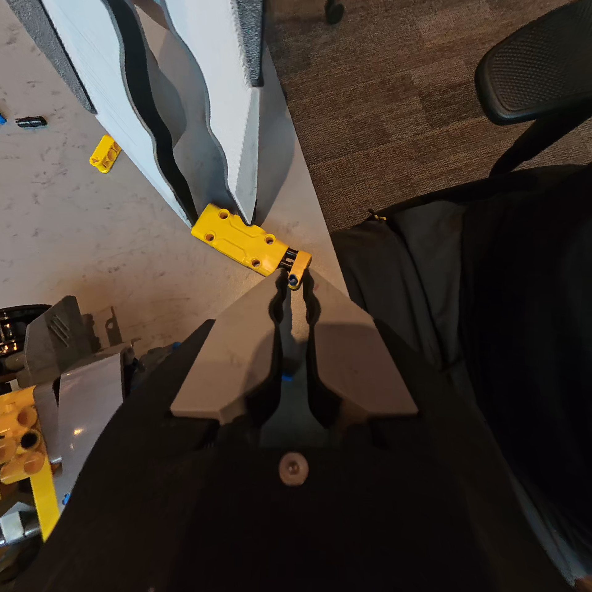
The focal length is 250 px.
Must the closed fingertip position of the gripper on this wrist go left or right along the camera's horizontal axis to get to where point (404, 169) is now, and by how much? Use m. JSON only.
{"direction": "right", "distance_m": 0.383}

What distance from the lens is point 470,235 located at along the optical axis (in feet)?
0.835

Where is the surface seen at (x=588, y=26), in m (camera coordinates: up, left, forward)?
(0.223, -0.242, 0.206)

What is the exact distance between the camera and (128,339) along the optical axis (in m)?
0.152

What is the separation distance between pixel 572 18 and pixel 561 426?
325mm

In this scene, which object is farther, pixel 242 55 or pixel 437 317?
pixel 437 317

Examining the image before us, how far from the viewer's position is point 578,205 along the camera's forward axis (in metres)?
0.179

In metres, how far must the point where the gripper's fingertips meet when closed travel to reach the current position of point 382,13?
1.351

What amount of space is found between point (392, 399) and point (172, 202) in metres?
0.143

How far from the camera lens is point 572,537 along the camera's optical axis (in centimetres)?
20.5

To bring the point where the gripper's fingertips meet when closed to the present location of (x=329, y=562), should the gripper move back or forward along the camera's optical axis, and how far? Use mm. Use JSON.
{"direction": "back", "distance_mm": 113}

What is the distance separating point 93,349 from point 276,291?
0.125 m

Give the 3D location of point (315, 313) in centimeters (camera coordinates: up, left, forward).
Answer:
(-0.7, -0.8, 10.2)

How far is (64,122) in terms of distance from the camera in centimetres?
16.7

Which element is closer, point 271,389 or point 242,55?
point 271,389

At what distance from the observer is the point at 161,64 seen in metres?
0.170

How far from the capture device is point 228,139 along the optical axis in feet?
0.373

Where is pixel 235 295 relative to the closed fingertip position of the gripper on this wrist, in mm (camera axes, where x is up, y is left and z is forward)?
(-15, 37, 2)

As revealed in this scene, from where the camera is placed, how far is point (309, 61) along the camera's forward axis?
0.918m

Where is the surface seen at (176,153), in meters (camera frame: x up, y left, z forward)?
(0.094, 0.079, 0.164)

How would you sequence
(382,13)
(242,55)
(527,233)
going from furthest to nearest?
(382,13) > (527,233) > (242,55)

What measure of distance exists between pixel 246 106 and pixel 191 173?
0.074 m

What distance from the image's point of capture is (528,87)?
213 millimetres

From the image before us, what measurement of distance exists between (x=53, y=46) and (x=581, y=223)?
0.301 m

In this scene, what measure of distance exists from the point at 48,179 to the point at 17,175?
21 mm

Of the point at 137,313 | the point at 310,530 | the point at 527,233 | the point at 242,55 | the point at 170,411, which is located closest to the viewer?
the point at 310,530

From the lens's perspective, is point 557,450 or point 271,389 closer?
point 271,389
